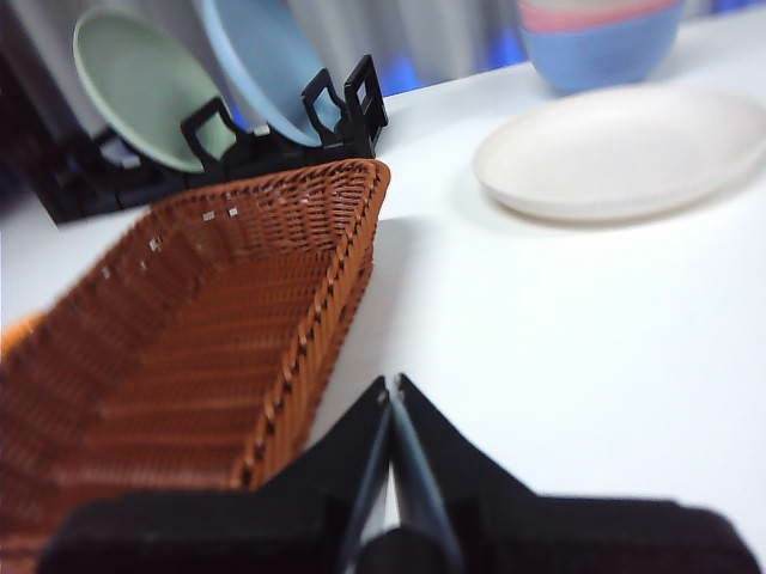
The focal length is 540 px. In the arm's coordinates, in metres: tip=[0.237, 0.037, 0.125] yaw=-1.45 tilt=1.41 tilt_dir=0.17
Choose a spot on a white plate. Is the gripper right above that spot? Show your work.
White plate: pixel (622, 148)
Where the gripper would land: below the picture
Gap right in the picture: about 0.167 m
Gap up in the picture: about 0.338 m
Picture right, in the arm's axes = (cos(yaw), sin(yaw)) = (cos(-1.45), sin(-1.45)) = (0.121, -0.993)
Picture up, in the arm's axes = (-sin(yaw), cos(yaw)) = (0.993, 0.121)
Move = gap right * picture right + gap up * picture up = 0.167 * (0.121, -0.993) + 0.338 * (0.993, 0.121) = (0.356, -0.125) m
Target = tip + move = (0.237, 0.037) + (0.356, -0.125) = (0.593, -0.088) m
Length of the move = sqrt(0.356^2 + (-0.125)^2) = 0.377 m
Lined up (within 0.02 m)? 0.377 >= 0.02, so no
